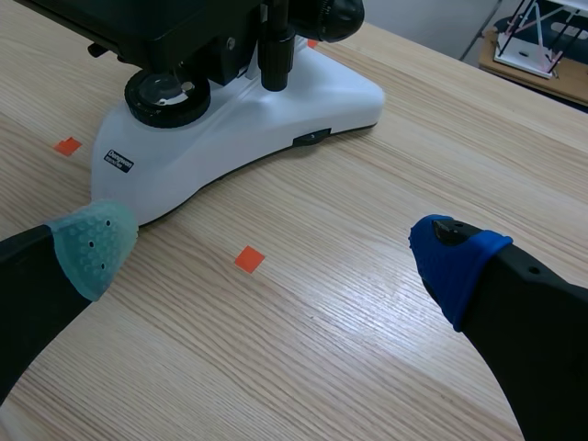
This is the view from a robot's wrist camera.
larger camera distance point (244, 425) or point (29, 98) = point (29, 98)
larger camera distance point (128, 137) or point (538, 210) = point (538, 210)
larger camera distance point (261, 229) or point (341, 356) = point (261, 229)
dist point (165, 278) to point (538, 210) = 37 cm
